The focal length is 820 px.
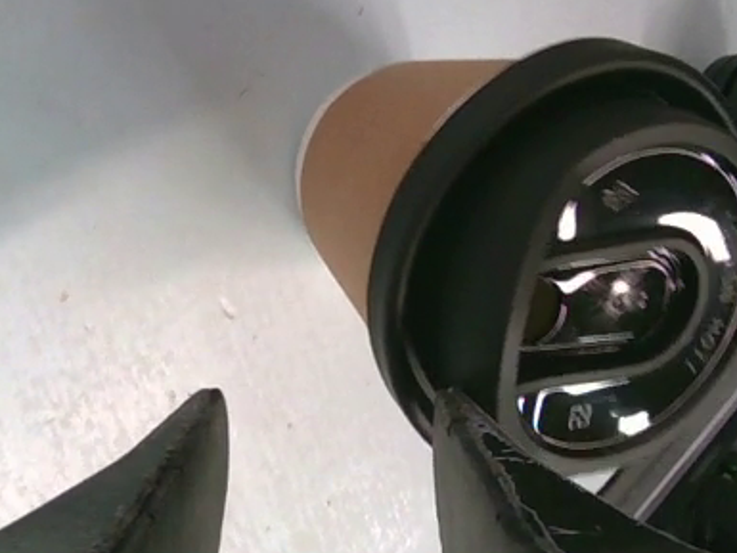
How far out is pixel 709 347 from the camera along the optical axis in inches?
6.66

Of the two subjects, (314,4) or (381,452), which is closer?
(314,4)

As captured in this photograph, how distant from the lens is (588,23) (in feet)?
1.063

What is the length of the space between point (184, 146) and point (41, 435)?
0.079m

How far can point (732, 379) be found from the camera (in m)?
0.476

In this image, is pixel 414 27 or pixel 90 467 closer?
pixel 90 467

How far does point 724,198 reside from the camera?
162 mm

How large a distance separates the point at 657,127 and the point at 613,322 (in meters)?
0.038

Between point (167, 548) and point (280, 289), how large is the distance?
0.484 feet

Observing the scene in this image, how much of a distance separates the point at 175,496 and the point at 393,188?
80 millimetres

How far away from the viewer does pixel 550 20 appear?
0.307 metres

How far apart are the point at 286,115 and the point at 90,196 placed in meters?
0.062

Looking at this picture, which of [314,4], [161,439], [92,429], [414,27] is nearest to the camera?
[161,439]

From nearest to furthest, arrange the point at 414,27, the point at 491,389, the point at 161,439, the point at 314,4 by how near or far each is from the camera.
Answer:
the point at 161,439, the point at 491,389, the point at 314,4, the point at 414,27

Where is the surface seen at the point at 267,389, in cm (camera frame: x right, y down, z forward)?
(-3.0, 3.3, 23.7)

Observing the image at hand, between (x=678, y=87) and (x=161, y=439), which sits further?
(x=678, y=87)

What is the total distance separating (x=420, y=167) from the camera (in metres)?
0.150

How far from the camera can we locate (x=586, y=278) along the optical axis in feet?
0.518

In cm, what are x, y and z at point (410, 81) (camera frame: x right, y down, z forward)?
(1.0, -4.6, 19.9)

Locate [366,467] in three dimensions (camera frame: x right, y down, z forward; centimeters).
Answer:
(-0.1, 6.3, 27.0)

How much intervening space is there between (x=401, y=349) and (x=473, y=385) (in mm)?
15

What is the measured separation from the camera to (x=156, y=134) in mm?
202

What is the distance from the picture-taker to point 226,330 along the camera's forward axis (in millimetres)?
224
